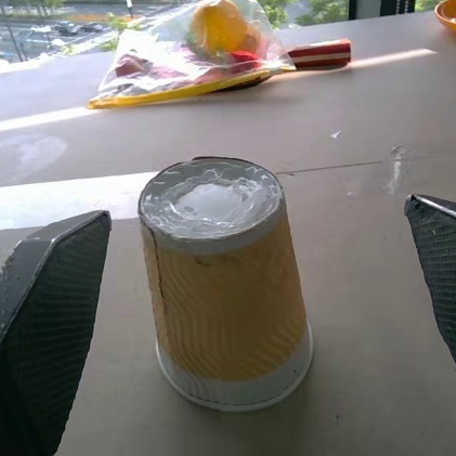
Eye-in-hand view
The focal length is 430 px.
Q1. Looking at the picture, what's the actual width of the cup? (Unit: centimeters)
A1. 5.9 centimeters

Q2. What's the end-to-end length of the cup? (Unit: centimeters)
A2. 10.3 centimeters

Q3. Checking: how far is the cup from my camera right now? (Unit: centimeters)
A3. 14.9 centimeters

